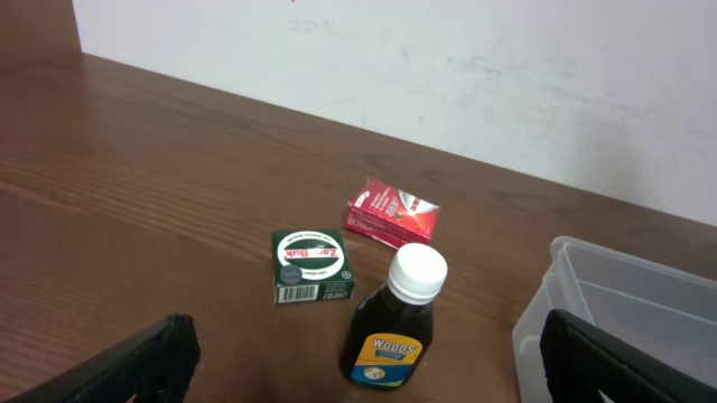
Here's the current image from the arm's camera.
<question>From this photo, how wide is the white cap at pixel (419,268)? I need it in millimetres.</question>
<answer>Probably around 28 millimetres.</answer>
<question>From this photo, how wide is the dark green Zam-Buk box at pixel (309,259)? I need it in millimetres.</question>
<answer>Probably around 61 millimetres.</answer>
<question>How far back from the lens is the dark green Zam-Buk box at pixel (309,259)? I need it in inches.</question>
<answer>11.8 inches, roughly.</answer>
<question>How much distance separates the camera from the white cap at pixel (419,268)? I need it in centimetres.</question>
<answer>Its depth is about 19.5 centimetres.</answer>
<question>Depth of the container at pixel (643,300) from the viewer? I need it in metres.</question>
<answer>It's roughly 0.311 metres from the lens.</answer>
